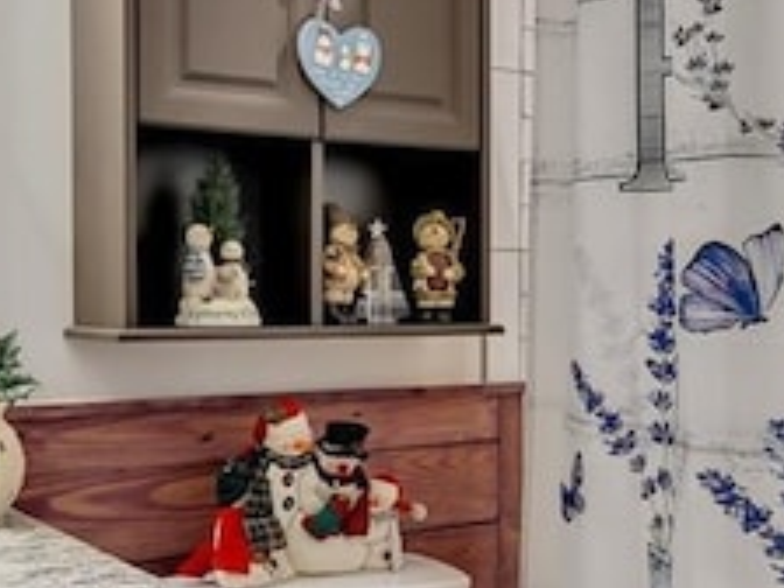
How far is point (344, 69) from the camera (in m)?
1.768
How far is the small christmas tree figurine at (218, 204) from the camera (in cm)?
176.9
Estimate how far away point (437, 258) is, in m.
1.951
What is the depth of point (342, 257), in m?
1.856
